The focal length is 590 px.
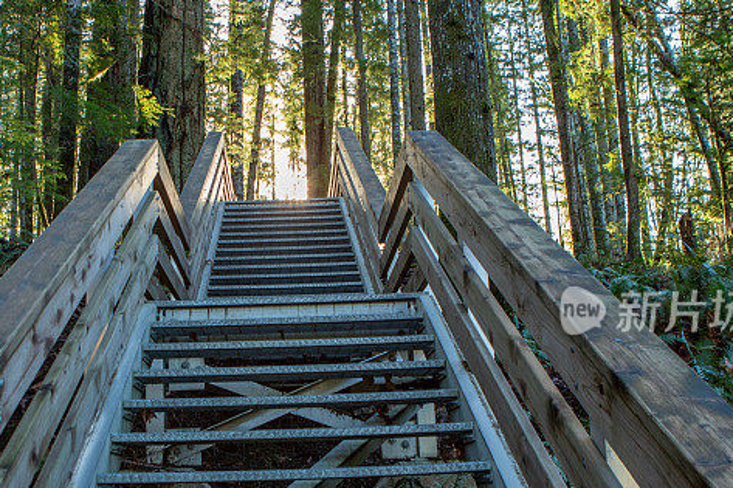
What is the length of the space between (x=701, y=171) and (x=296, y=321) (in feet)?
96.2

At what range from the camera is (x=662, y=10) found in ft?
30.7

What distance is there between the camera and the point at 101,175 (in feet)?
9.76

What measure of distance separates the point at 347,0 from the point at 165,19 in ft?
24.9

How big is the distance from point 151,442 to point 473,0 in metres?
5.25

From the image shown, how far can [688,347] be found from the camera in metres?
3.96

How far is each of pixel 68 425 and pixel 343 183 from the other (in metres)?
7.32

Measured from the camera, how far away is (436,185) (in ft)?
11.2

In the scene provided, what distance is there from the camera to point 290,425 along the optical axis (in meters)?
3.80

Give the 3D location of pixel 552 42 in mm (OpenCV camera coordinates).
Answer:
(3752, -4111, 13575)

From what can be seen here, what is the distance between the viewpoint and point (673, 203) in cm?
2200

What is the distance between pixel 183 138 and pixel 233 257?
6.34ft

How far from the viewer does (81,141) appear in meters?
8.43

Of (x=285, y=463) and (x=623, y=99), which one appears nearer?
(x=285, y=463)

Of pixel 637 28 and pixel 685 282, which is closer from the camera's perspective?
pixel 685 282

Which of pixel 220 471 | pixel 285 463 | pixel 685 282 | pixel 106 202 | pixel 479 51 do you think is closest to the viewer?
pixel 220 471

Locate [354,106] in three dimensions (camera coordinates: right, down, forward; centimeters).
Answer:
(-73, -622, 2821)

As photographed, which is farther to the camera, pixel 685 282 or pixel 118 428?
pixel 685 282

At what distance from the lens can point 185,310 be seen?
367cm

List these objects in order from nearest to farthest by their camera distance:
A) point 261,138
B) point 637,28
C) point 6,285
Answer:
point 6,285, point 637,28, point 261,138

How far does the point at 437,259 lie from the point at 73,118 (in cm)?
570

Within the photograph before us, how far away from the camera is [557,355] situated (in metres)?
1.92

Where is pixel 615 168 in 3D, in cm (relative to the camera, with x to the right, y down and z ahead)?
(540, -159, 1429)
